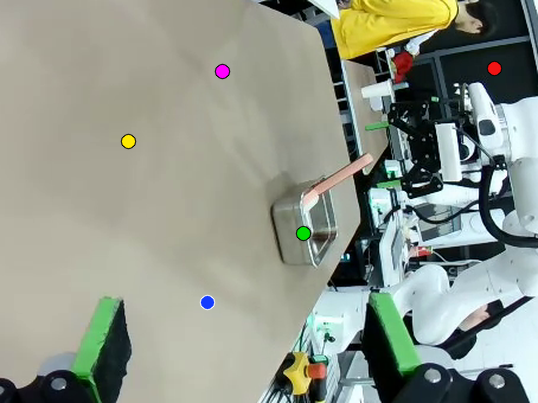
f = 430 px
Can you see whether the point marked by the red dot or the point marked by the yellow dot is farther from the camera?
point marked by the red dot
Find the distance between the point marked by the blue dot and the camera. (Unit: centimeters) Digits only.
48.5
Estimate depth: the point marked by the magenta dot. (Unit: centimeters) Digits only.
59.4
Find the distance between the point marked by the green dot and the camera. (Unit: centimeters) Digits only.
65.9
